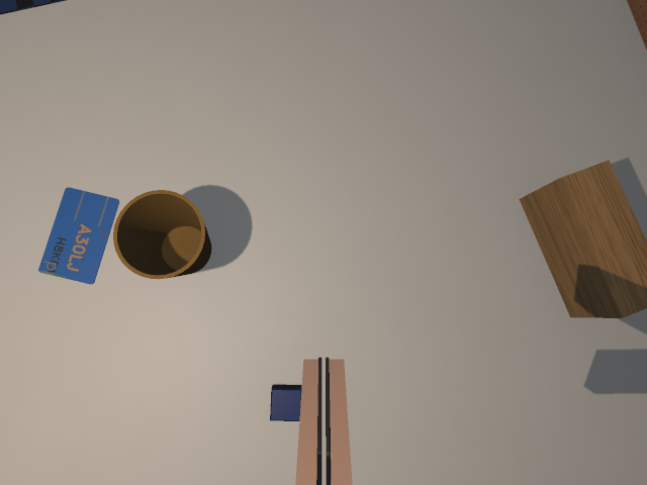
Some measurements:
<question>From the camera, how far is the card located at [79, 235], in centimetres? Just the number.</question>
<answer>46.1</answer>
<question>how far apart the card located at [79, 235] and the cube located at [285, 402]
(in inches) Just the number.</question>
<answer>10.0</answer>
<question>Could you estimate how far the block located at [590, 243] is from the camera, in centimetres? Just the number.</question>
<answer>40.8</answer>
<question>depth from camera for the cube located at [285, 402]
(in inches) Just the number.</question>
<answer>16.7</answer>
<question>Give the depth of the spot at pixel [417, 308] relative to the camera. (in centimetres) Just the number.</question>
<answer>46.9</answer>
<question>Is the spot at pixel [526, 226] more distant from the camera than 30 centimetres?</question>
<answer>Yes</answer>
